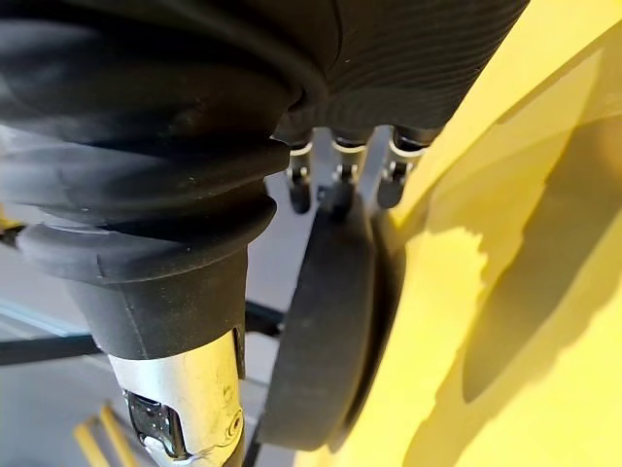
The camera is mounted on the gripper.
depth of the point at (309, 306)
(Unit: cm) 16.5cm
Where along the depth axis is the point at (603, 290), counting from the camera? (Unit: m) 0.091m
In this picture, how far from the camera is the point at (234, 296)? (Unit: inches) 3.0in
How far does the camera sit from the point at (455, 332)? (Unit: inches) 5.6in
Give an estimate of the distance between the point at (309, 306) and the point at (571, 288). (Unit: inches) 4.4in
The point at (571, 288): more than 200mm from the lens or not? No
